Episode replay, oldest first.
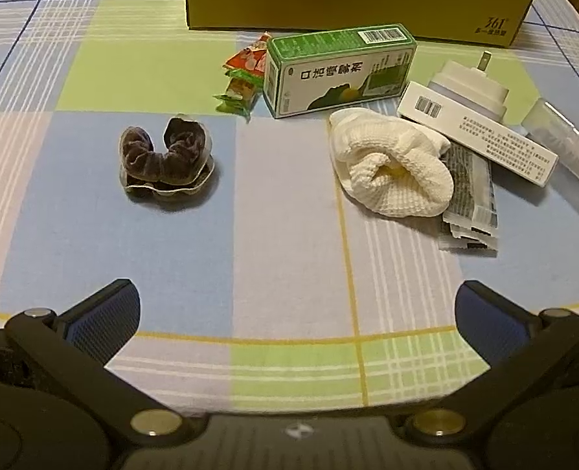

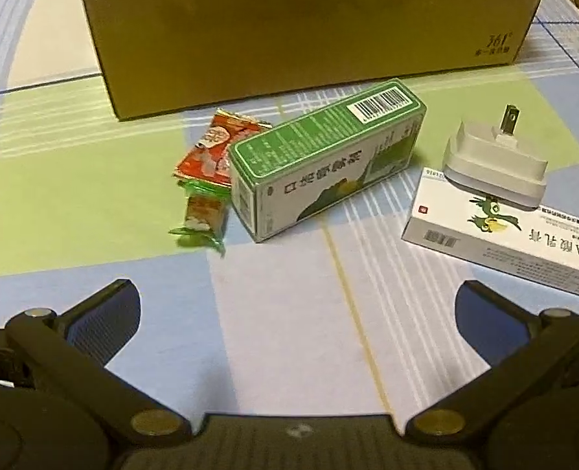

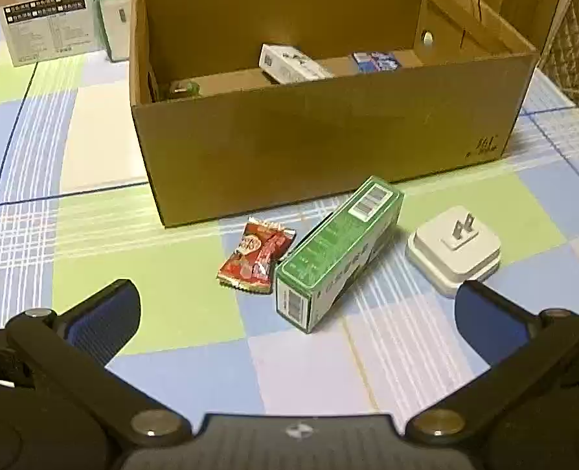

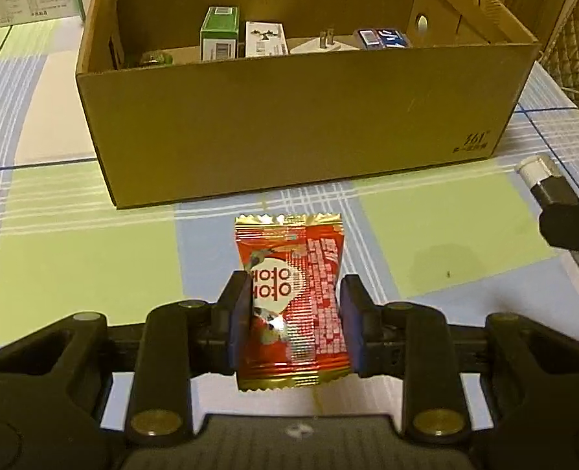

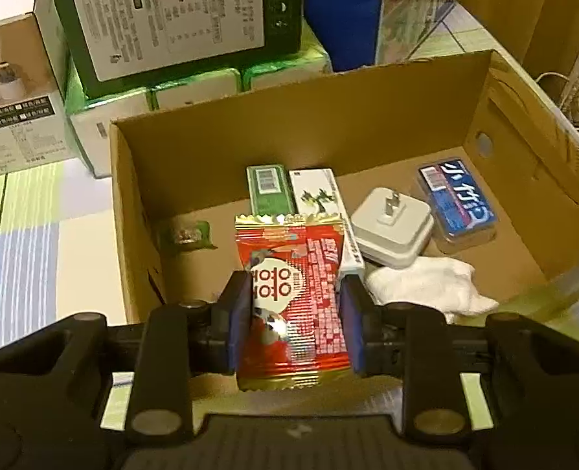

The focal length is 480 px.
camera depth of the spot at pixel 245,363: 0.151 metres
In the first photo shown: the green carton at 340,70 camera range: 0.340 metres
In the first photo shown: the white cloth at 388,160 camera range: 0.291 metres
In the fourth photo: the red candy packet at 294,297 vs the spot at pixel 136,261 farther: the spot at pixel 136,261
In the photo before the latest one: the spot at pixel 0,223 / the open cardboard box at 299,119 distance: 0.253 metres
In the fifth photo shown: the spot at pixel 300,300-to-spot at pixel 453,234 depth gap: 0.242 metres
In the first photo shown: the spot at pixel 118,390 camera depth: 0.071 metres
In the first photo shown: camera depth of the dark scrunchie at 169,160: 0.286 metres
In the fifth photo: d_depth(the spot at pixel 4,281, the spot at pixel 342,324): 0.253 metres
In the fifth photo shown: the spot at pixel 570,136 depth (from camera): 0.324 metres
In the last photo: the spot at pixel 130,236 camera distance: 0.292 metres
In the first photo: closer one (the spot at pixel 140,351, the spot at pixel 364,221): the spot at pixel 140,351
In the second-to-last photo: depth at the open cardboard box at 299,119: 0.323 metres
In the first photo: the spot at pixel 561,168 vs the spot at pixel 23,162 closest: the spot at pixel 23,162
